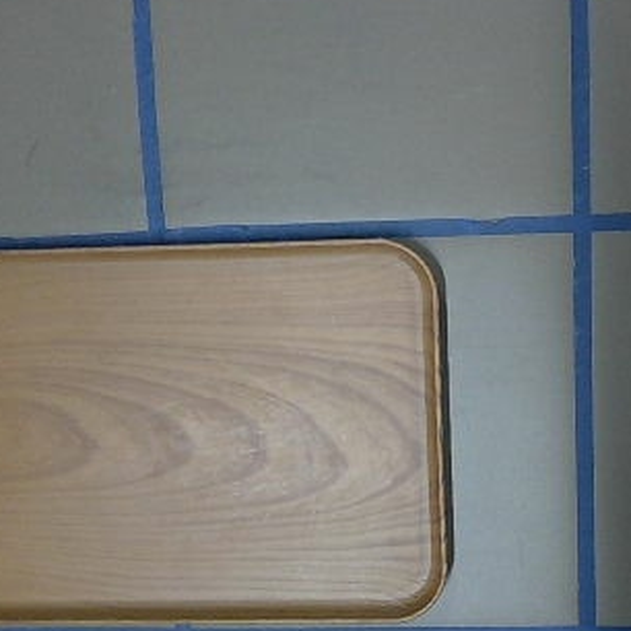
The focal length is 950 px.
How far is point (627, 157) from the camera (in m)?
0.525
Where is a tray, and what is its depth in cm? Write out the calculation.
Location: (174, 434)
Edges: (174, 248), (184, 619)
Span in pixels = √((184 − 174)² + (619 − 248)²) = 371 px
Actual span ≈ 22.1 cm
Depth = focal length × actual span ÷ span in pixels = 950 × 22.1 ÷ 371 = 56.6 cm
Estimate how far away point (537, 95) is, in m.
0.524
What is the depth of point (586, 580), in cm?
55.5
